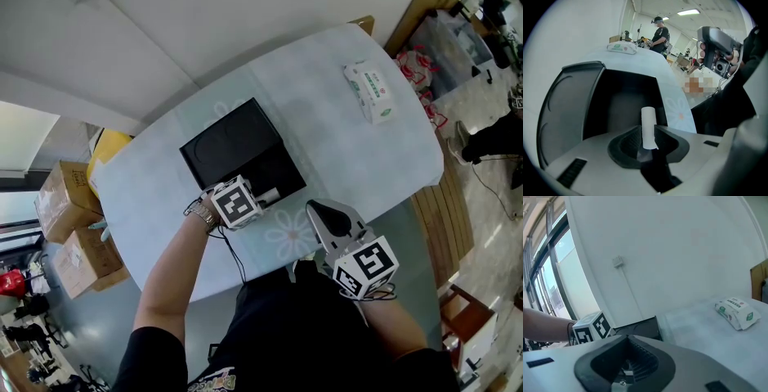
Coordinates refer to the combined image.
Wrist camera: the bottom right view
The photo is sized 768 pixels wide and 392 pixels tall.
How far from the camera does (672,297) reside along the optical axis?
71.2 centimetres

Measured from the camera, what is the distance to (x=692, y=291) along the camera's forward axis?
0.693 m

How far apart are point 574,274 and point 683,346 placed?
1.639 m

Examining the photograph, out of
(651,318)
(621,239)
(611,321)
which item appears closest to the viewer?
(651,318)

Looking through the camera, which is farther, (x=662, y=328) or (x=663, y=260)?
(x=663, y=260)

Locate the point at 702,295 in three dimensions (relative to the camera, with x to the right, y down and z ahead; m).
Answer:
(0.509, 0.012, 0.696)

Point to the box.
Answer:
(637, 322)

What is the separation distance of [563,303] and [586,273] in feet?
3.961

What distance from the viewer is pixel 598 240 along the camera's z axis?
0.641m

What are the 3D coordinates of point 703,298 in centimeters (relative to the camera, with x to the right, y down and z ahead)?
(52.4, 3.6, 69.9)

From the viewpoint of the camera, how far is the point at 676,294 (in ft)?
2.309

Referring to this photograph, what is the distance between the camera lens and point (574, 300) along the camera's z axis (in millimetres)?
1159

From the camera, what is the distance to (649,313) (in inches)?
29.48

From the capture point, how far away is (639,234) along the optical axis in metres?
0.627

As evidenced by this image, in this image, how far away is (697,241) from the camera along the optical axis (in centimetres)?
61.6

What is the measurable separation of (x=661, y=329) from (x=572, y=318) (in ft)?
5.509

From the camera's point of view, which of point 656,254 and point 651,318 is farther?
point 656,254

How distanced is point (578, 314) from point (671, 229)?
1.852 m
